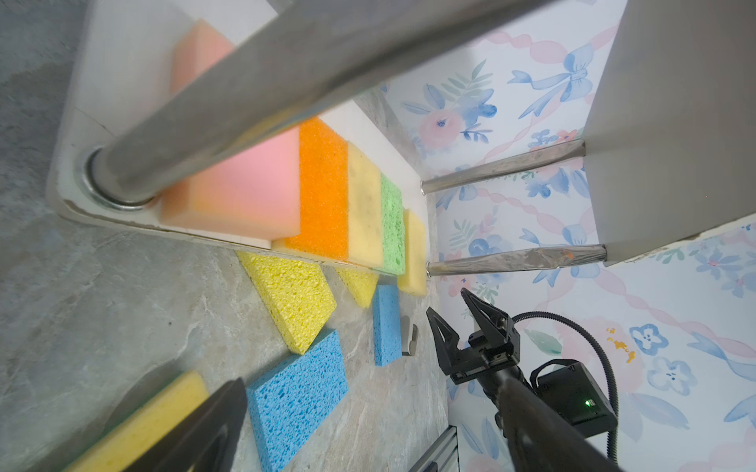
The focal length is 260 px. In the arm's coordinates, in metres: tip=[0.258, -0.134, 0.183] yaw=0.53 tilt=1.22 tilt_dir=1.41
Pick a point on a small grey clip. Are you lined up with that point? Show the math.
Small grey clip: pixel (408, 341)
Spot straight below the gripper: (151, 366)
Error right in the image ≈ 0.388 m
Error up in the image ≈ 0.013 m
Image right, in the arm's axes = (cos(yaw), sin(yaw)) = (cos(0.53), sin(0.53)) = (0.863, 0.506)
Image up, in the arm's axes = (-sin(yaw), cos(yaw)) = (-0.506, 0.863)
Move = error right × image right + error up × image up = 0.388 × (0.863, 0.506) + 0.013 × (-0.506, 0.863) = (0.328, 0.208) m
New position = tip + move = (0.258, -0.134) + (0.328, 0.208) = (0.586, 0.074) m
Length of the move = √(0.328² + 0.208²) = 0.388 m
Lined up (within 0.02 m)? 0.388 ≥ 0.02, so no
